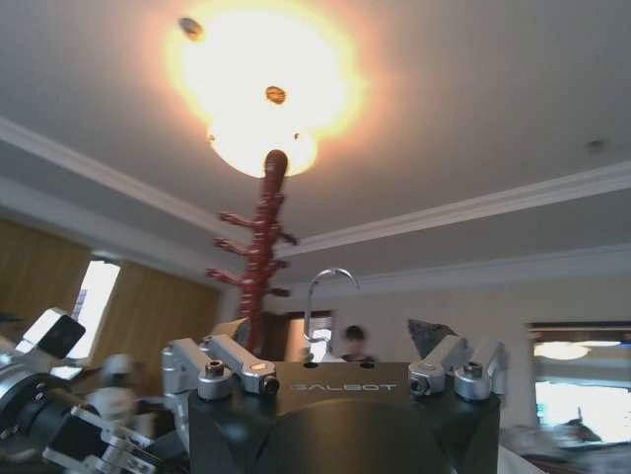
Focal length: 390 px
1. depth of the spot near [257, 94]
about 226 cm
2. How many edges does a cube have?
A cube has 12 edges.
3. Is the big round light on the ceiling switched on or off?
The ceiling light is switched on.
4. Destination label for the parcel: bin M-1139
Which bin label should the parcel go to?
The parcel should go to bin M-1139.
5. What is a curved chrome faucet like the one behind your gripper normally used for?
Dispensing water.
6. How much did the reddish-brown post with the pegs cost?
I can't tell from the photo.
